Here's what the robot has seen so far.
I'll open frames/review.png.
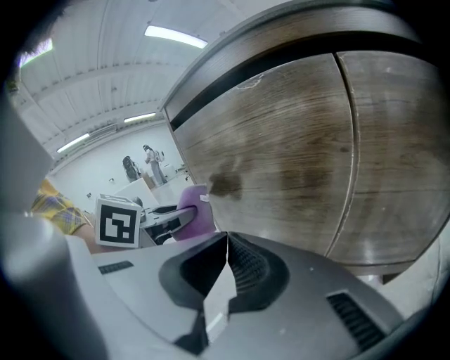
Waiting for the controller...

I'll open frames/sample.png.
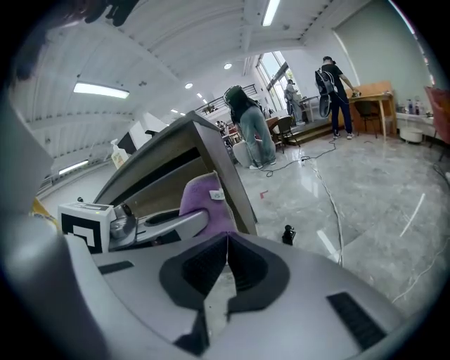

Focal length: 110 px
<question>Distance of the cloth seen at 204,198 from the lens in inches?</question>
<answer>Approximately 6.1 inches</answer>
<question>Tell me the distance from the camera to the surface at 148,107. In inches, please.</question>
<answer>Approximately 99.3 inches</answer>
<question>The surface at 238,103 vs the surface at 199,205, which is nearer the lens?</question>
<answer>The surface at 199,205</answer>
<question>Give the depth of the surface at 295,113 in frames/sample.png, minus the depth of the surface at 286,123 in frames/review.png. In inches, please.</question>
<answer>102.5 inches</answer>
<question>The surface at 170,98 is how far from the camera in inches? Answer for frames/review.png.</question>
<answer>Approximately 8.6 inches</answer>
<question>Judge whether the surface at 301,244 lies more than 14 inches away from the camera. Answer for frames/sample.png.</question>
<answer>Yes</answer>
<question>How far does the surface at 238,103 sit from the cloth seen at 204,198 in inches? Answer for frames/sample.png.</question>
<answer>Approximately 66.8 inches</answer>
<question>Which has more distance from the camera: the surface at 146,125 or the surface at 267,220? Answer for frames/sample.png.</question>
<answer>The surface at 146,125</answer>
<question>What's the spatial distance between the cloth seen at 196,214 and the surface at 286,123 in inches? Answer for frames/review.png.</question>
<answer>Approximately 9.8 inches</answer>
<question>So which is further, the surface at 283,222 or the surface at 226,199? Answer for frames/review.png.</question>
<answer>The surface at 226,199</answer>
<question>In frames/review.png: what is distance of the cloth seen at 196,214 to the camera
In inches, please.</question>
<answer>Approximately 9.2 inches</answer>
